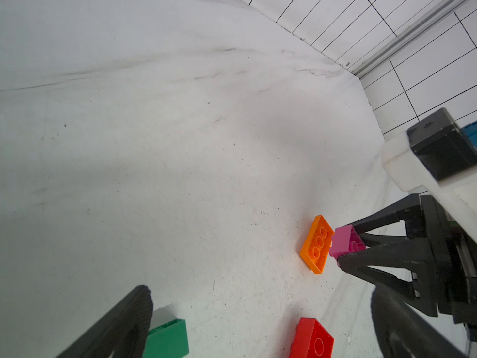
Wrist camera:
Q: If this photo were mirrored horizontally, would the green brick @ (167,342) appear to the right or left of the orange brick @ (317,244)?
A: right
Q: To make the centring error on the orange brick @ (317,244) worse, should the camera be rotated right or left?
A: left
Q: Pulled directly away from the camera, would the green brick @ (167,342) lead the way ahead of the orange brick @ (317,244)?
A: no
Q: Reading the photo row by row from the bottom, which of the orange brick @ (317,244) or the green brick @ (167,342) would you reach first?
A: the green brick
